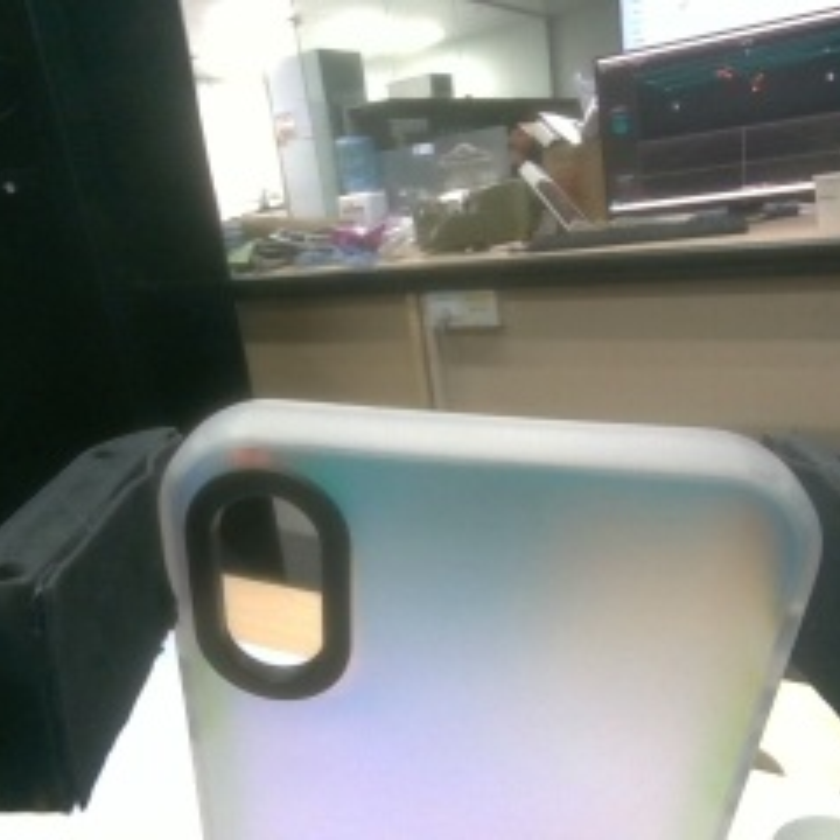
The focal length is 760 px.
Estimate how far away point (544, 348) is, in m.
1.678
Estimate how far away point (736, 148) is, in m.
1.666
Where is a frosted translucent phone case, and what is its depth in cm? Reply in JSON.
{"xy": [572, 561], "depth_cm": 8.0}
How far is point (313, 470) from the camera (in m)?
0.079
